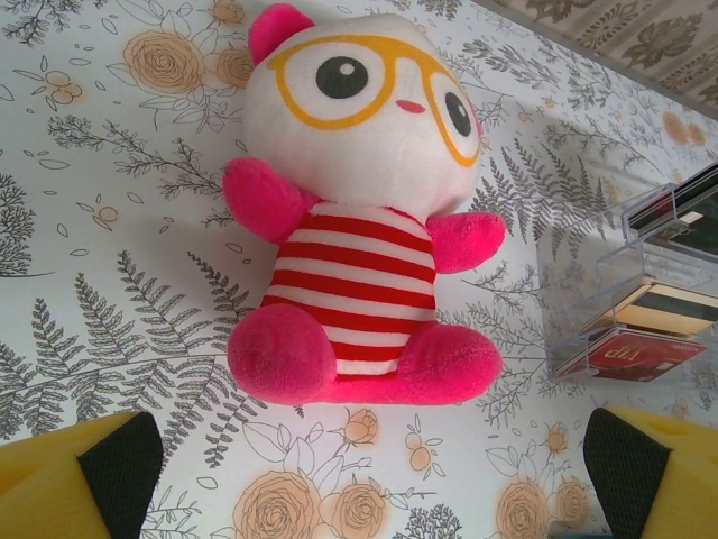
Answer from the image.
How far does the pink doll at column 359, row 225 lie from the point of view of this shot? In cm, please. Roughly is fine.
About 18 centimeters
In three-dimensional space, how far apart are the red credit card at column 634, row 354 and the pink doll at column 359, row 225? In cm, please. Roughly is fine.
About 21 centimeters
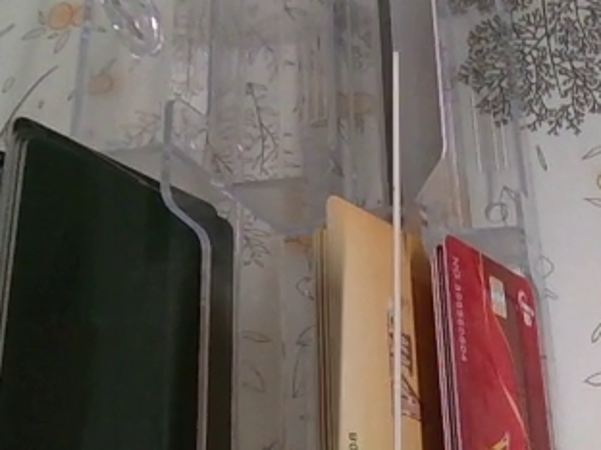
How far does pixel column 160, row 60 lie from the point of view of this shot? In cm, please. Roughly is fine.
About 31 centimeters
In three-dimensional space, how far apart are pixel column 276, row 264 and pixel column 183, row 60? In cm, please. Roughly is fine.
About 10 centimeters
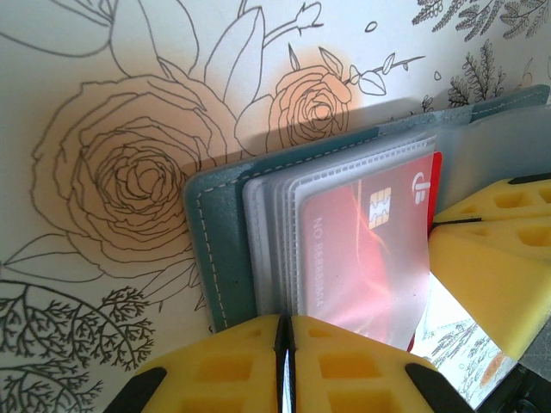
How far does pixel column 382, row 252 lie from the point of view of this shot? In cm, please. Roughly is fine.
About 10 centimeters
In three-dimensional space, how far apart are pixel column 182, row 381 and the card holder at column 219, row 233? In cm, please. Roughly is fine.
About 3 centimeters
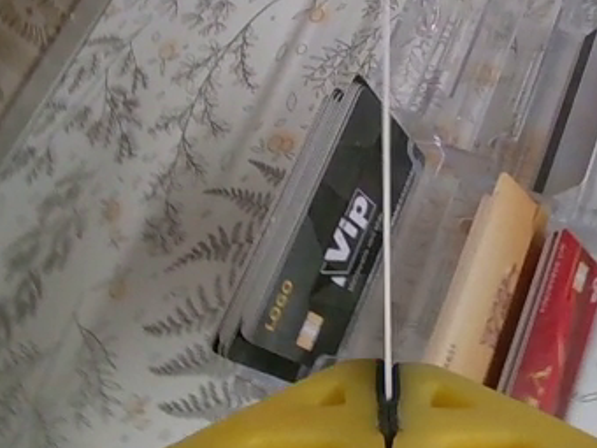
How far does the red card at column 561, row 315 lie from the point of view of this shot? In cm, please. Roughly is fine.
About 26 centimeters
In three-dimensional space, how far apart are pixel column 174, row 178 and the red card at column 561, row 315? In cm, please. Roughly is fine.
About 21 centimeters
